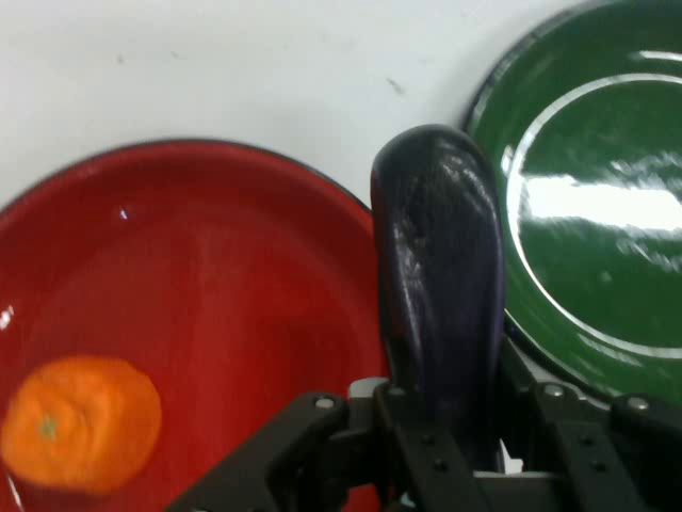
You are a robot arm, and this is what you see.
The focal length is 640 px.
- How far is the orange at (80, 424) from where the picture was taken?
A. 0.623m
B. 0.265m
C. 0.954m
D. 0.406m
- B
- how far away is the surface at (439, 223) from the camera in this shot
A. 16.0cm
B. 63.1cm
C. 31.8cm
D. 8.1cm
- A
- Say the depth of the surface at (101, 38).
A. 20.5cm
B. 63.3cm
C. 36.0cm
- C
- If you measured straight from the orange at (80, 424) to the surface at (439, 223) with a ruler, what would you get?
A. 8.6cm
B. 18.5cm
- B
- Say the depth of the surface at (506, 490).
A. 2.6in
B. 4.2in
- B
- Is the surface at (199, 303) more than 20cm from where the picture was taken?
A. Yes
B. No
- A
